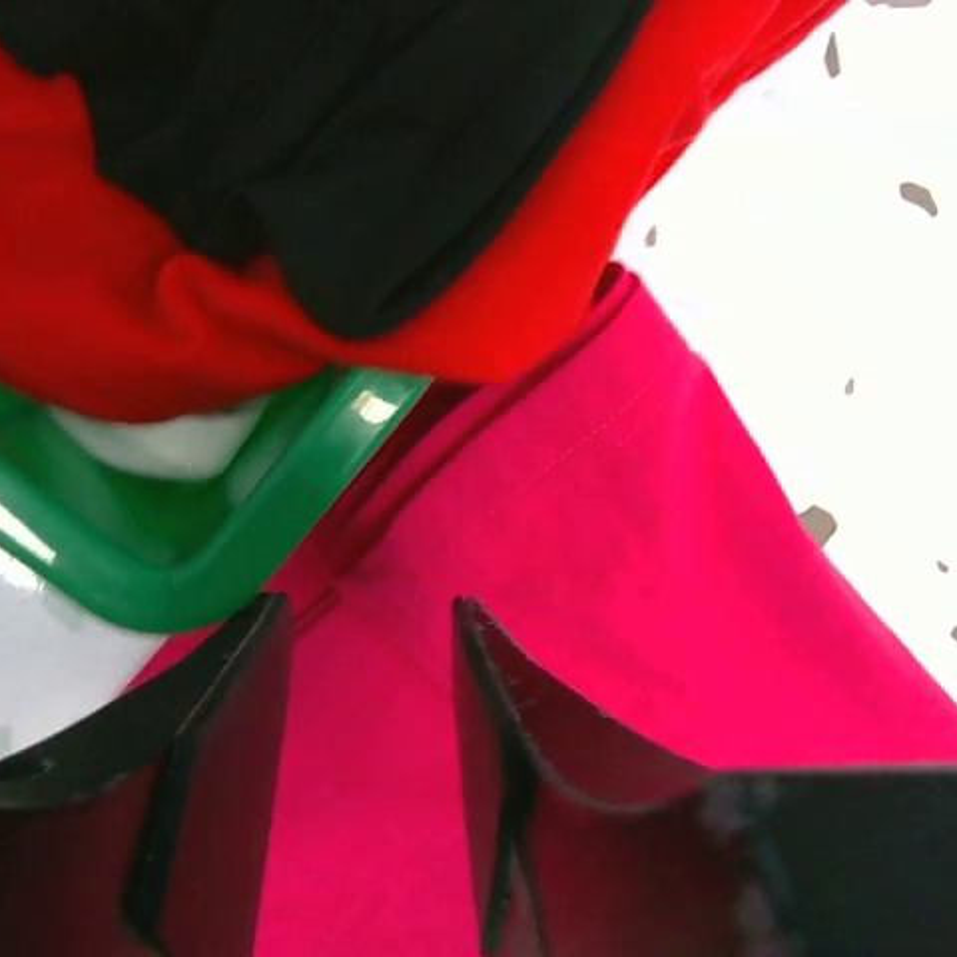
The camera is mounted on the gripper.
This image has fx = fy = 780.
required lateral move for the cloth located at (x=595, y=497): right
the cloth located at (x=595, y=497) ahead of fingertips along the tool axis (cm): 4.1
